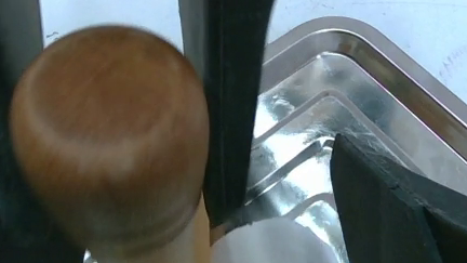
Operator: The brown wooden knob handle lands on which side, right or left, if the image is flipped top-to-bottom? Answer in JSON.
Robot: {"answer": "left"}
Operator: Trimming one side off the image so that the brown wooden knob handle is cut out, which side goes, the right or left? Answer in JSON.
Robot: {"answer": "left"}
